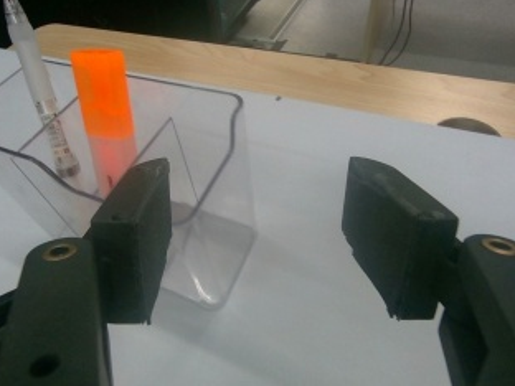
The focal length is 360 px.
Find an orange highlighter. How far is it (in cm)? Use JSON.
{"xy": [98, 63], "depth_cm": 16.0}
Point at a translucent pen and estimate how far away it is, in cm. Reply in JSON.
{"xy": [22, 35], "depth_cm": 18.0}
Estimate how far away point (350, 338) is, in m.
0.182
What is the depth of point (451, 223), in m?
0.071
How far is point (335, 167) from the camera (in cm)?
25.5
